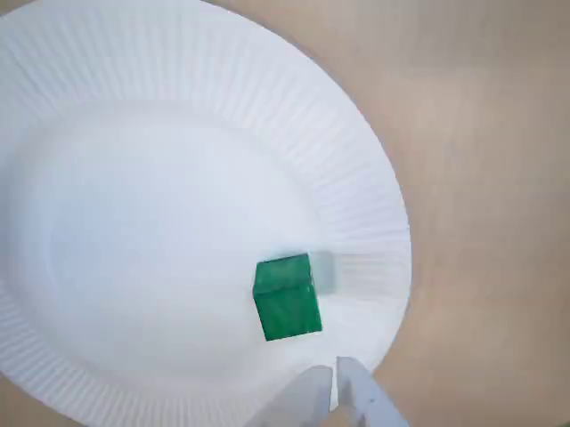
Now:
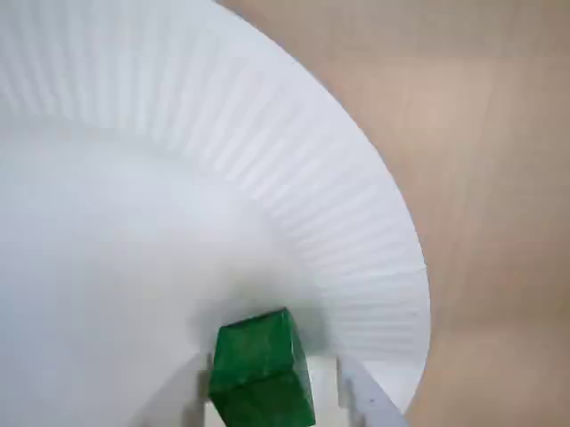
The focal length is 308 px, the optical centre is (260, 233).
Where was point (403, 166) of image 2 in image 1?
[396, 156]
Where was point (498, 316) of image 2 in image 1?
[464, 278]
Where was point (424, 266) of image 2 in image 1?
[406, 226]
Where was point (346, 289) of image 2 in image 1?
[350, 241]
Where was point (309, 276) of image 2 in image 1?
[325, 229]
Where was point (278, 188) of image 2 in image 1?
[310, 162]
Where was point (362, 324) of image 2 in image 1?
[360, 269]
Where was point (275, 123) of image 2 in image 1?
[313, 119]
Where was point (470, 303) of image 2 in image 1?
[442, 265]
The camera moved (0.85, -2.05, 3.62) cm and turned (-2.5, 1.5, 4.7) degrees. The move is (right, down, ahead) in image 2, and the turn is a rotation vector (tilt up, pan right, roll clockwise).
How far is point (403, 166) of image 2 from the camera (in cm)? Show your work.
Match in image 1: (396, 156)
Lens distortion: small
Corrected for the turn = (396, 156) rotated by (2.5, -1.5, -4.7) degrees = (381, 132)
Shift in y = 132 - 166 = -34 px
Pixels from centre = 132 - 233 = -101 px
Depth = (focal length × move down - pixels from centre × move ahead) / shift = (308 × (-2.05) - (-101) × 3.62) / (-34) = (-631.4 - (-365.62)) / (-34) = -265.78 / (-34) = 7.8 cm
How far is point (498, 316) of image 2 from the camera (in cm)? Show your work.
Match in image 1: (464, 278)
Lens distortion: small
Corrected for the turn = (464, 278) rotated by (2.5, -1.5, -4.7) degrees = (454, 248)
Shift in y = 248 - 316 = -68 px
Pixels from centre = 248 - 233 = 15 px
Depth = (focal length × move down - pixels from centre × move ahead) / shift = (308 × (-2.05) - 15 × 3.62) / (-68) = (-631.4 - 54.3) / (-68) = -685.7 / (-68) = 10.1 cm
